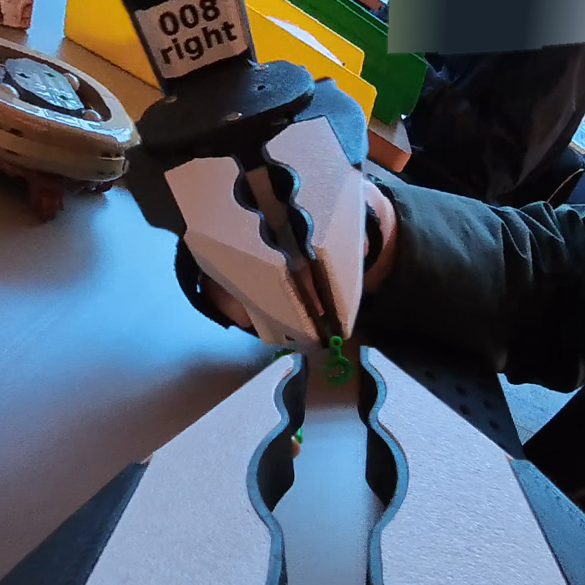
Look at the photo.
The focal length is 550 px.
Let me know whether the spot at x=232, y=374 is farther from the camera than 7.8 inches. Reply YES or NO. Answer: YES
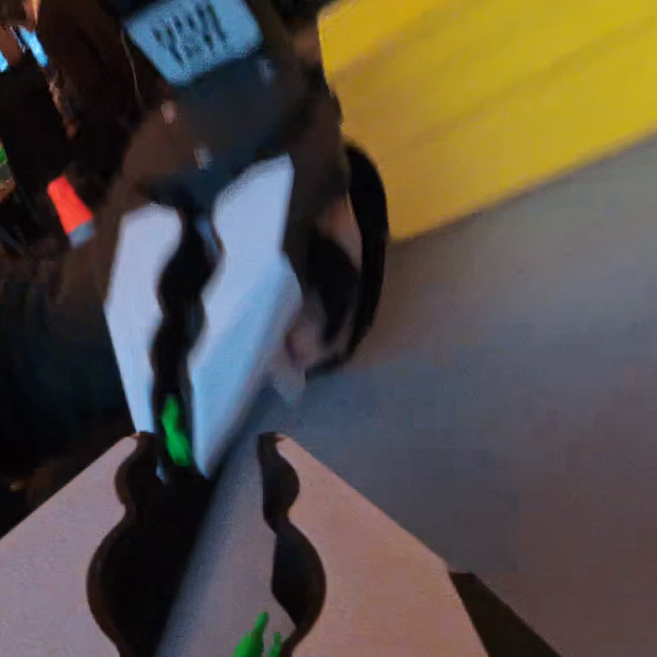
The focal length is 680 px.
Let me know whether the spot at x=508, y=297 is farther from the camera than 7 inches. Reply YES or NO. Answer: YES
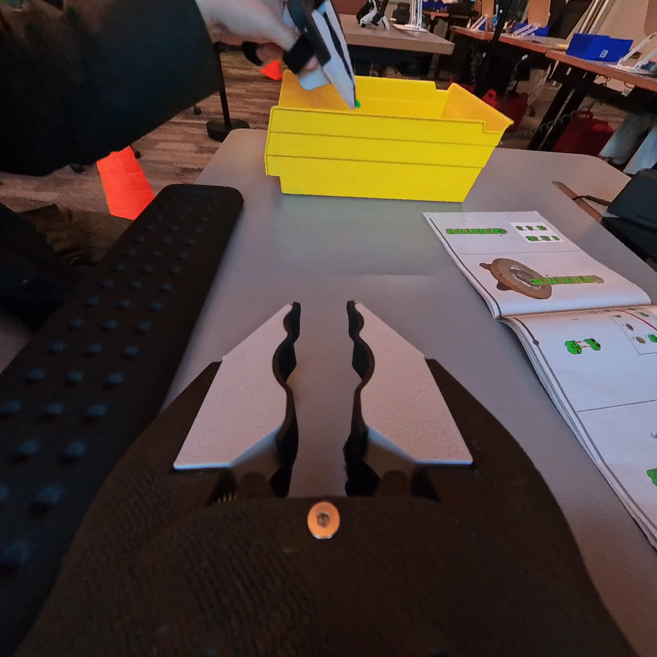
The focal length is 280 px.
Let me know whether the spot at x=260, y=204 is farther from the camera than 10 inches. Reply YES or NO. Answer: YES
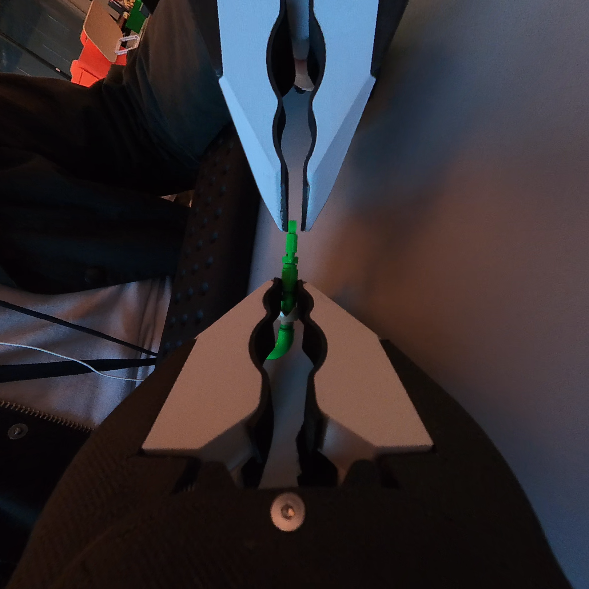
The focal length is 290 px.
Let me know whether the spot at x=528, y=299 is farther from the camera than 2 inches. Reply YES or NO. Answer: YES
